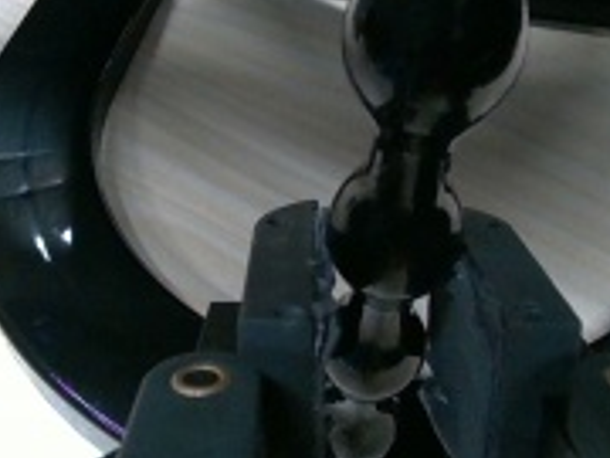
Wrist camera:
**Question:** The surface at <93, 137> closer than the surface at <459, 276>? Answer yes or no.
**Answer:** No.

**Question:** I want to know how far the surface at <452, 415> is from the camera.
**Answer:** Approximately 0.091 meters.

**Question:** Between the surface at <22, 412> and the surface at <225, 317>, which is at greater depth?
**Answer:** The surface at <22, 412> is further away.

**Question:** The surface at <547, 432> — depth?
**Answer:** 0.078 meters or so.

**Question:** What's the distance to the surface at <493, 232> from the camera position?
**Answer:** That's 0.099 meters.

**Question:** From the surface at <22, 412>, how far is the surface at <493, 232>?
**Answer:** Just about 0.139 meters.

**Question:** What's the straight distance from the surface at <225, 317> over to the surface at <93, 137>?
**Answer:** I'd say 0.158 meters.

